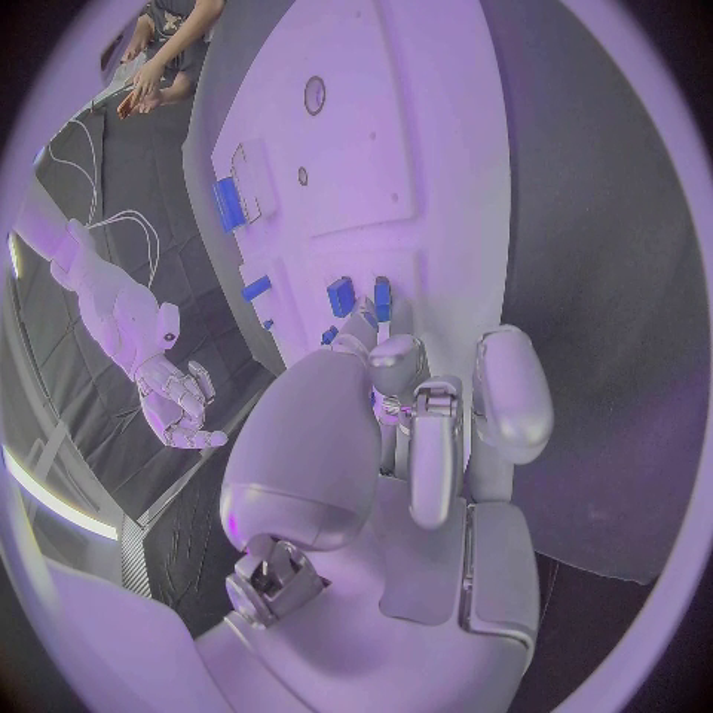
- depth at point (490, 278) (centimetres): 9.4
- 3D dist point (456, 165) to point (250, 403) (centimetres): 151.0
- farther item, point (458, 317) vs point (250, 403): point (250, 403)
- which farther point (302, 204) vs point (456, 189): point (302, 204)
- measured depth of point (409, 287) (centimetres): 12.5
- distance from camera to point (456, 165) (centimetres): 7.6
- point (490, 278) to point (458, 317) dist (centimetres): 3.0
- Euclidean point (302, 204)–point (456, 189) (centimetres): 12.4
